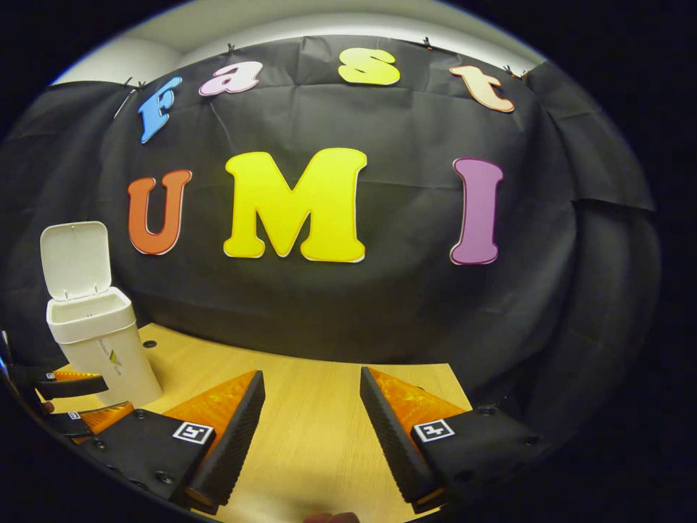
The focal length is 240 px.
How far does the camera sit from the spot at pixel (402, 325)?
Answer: Roughly 57.3 centimeters
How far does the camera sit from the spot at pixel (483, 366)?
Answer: Roughly 59.4 centimeters
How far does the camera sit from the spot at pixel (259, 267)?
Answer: Roughly 53.5 centimeters
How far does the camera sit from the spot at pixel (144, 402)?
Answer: Roughly 26.1 centimeters
